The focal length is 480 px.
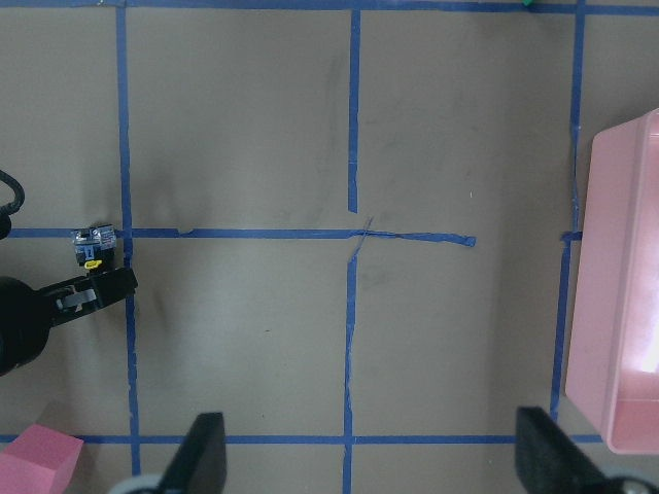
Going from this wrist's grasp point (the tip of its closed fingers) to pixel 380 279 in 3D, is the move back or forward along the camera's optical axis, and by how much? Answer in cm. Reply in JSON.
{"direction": "forward", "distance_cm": 36.9}

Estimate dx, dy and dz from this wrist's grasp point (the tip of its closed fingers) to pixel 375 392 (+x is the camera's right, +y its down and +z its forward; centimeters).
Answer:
(3.8, 10.6, 38.2)

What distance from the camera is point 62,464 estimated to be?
0.508 metres

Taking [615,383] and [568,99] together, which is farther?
[568,99]

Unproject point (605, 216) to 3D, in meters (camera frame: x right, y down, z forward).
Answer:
(0.276, -0.032, 0.478)

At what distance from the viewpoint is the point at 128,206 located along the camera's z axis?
51.6 centimetres

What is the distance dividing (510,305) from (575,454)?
1.452 feet

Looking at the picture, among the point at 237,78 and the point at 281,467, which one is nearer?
the point at 237,78

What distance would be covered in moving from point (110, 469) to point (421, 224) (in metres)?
0.452

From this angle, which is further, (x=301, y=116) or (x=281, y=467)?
(x=281, y=467)

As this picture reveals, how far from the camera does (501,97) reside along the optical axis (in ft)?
1.669

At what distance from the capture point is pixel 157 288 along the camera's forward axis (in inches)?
20.73

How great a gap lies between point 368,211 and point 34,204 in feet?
1.183

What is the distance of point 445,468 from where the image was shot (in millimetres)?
555

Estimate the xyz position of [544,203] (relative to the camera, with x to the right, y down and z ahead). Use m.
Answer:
(0.234, -0.050, 0.523)

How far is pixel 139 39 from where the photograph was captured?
0.495 metres

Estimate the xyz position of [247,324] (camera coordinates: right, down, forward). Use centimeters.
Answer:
(-9.2, 8.5, 53.2)

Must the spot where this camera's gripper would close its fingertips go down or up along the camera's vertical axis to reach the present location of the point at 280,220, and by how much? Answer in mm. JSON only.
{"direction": "up", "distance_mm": 88}

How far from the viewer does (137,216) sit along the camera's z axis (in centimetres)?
51.8

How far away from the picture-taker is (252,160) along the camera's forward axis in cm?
51.3

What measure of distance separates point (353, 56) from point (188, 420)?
17.35 inches

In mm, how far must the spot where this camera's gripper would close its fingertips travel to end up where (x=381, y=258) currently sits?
372

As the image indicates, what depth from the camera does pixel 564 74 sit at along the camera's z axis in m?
0.507

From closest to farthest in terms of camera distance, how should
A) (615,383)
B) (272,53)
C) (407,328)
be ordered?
(615,383) → (272,53) → (407,328)

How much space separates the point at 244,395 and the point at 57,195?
300 mm

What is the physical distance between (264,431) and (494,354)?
0.907 ft

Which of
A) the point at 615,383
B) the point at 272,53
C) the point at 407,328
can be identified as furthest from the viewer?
the point at 407,328
